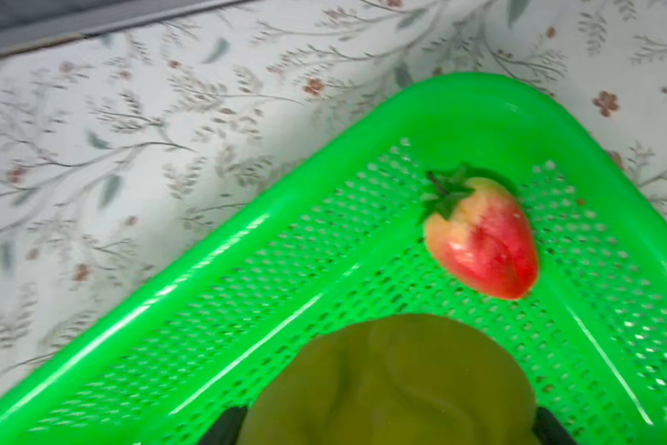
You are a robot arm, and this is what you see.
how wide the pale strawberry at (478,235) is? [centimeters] The width across the pale strawberry at (478,235) works out to 6.3 centimeters.
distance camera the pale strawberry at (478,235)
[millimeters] The pale strawberry at (478,235) has a depth from the camera of 244 millimeters.
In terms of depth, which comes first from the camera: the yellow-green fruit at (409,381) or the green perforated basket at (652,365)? Comparing the yellow-green fruit at (409,381) with the green perforated basket at (652,365), the nearer to the camera is the yellow-green fruit.
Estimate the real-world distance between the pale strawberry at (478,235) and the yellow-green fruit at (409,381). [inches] The vector from the pale strawberry at (478,235) to the yellow-green fruit at (409,381) has a length of 6.7 inches.
